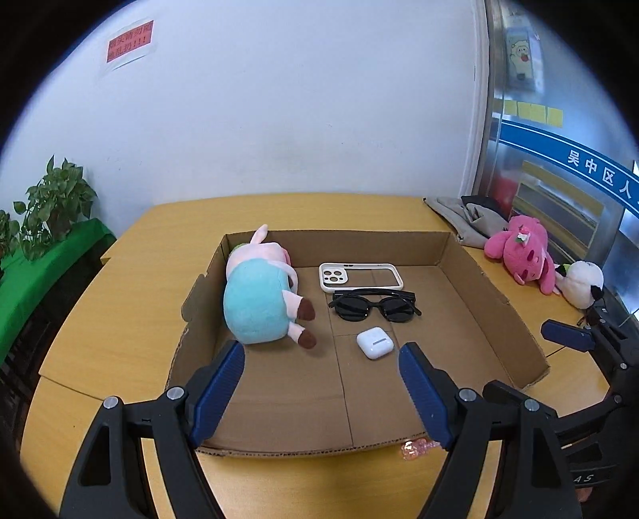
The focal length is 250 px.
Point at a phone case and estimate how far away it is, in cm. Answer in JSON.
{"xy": [360, 276], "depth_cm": 44.7}
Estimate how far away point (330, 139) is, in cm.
75.6
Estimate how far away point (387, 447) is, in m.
0.211
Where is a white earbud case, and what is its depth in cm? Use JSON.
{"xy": [374, 343], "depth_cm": 30.5}
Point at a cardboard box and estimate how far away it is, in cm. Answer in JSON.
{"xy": [495, 304], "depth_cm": 31.6}
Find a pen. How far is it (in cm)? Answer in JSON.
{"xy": [415, 447], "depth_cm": 19.9}
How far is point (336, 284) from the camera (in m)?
0.426
